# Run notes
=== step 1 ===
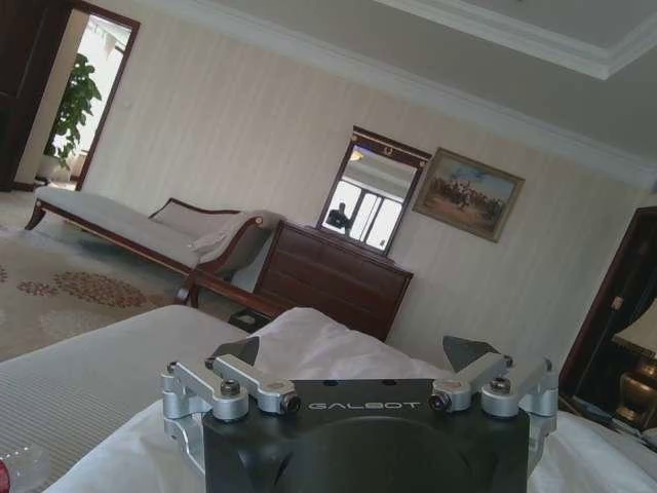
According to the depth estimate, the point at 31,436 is 0.8 metres from the camera.
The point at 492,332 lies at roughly 3.6 metres from the camera.
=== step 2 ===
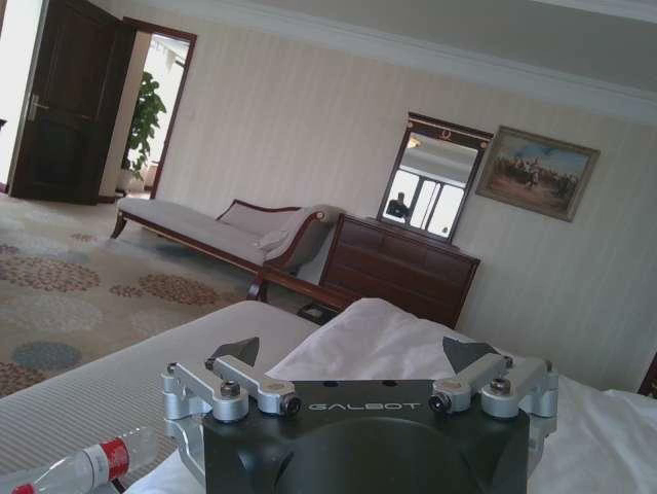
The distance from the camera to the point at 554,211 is 3.4 metres.
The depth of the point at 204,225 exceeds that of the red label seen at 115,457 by 2.9 metres.
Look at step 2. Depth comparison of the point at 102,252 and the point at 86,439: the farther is the point at 102,252.
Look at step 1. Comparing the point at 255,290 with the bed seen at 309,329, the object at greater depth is the point at 255,290.
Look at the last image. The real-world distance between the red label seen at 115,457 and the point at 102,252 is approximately 2.9 metres.
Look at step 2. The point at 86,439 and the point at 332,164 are 3.3 metres apart.
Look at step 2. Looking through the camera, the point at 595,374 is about 3.4 metres away.
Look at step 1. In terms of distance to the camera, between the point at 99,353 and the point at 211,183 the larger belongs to the point at 211,183.
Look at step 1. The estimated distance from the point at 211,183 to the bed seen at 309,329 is 2.7 metres.
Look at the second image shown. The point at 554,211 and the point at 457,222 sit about 0.8 metres from each other.
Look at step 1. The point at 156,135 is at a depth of 3.9 metres.
